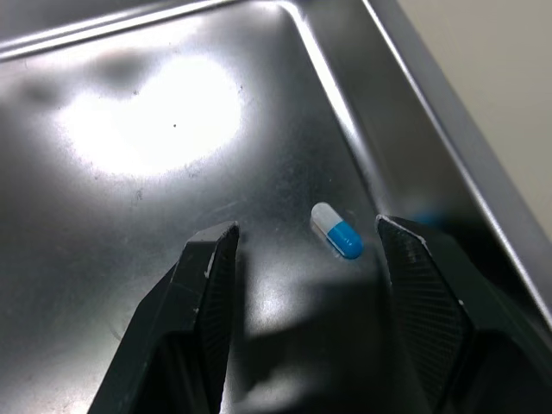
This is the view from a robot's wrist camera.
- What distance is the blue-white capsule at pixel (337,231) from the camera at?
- About 0.104 m.
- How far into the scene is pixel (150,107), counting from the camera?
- About 0.133 m.
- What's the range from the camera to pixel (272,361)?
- About 0.096 m.
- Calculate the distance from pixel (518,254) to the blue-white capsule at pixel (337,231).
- About 0.046 m.
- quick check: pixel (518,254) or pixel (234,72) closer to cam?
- Pixel (518,254).
